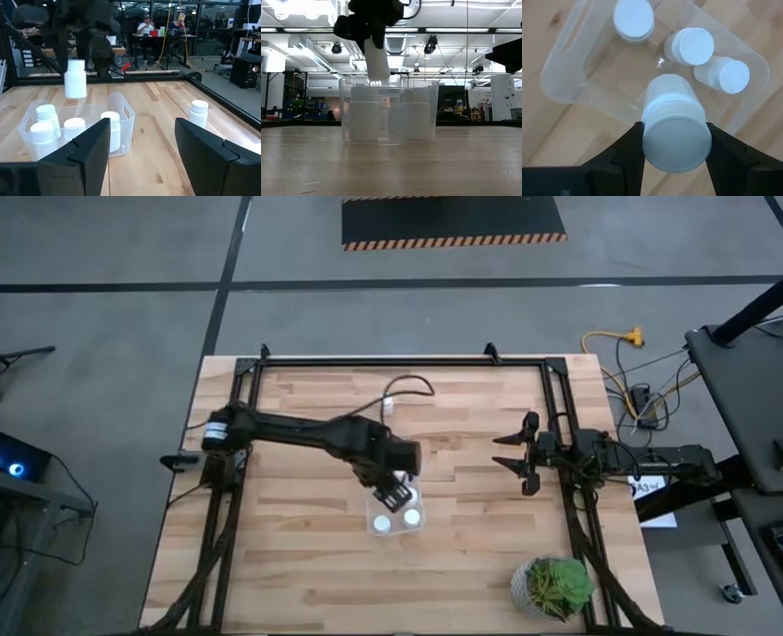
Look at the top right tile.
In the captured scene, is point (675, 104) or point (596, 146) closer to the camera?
point (675, 104)

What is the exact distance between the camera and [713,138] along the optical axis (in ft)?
0.282

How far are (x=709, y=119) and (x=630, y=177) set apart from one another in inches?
9.22

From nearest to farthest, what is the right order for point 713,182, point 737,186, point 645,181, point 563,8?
point 737,186 → point 713,182 → point 563,8 → point 645,181

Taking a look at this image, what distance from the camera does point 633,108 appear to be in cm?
26.4

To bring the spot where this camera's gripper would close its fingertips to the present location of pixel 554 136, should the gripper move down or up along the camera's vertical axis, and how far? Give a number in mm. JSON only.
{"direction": "down", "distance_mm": 37}

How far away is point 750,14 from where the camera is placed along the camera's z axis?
0.815 feet

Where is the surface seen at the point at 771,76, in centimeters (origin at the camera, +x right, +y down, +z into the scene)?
(19.1, -3.4, 27.6)

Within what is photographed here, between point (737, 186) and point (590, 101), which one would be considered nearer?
point (737, 186)

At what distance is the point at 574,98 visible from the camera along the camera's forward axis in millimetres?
252

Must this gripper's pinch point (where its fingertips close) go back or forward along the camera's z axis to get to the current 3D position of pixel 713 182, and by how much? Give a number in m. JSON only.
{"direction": "back", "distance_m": 0.022}

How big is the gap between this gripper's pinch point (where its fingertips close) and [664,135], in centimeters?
2.1

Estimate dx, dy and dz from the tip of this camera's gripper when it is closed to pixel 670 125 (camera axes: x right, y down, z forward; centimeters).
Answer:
(-0.4, -0.6, -2.1)

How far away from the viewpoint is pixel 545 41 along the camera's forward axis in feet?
0.755

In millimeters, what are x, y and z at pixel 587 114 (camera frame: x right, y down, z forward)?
(-94, 25, 260)

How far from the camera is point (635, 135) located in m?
0.085

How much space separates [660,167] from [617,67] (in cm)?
17.9

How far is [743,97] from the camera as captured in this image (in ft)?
0.916

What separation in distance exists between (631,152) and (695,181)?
283 mm

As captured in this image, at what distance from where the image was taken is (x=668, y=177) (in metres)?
0.300

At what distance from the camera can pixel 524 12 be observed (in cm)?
22.0

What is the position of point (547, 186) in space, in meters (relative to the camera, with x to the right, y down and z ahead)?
(-0.021, 0.018, 0.036)

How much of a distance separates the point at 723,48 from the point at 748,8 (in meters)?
0.065

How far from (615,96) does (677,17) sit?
0.139m

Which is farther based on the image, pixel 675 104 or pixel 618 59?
pixel 618 59

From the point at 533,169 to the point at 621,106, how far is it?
0.227m

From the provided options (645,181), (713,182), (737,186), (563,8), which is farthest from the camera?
(645,181)
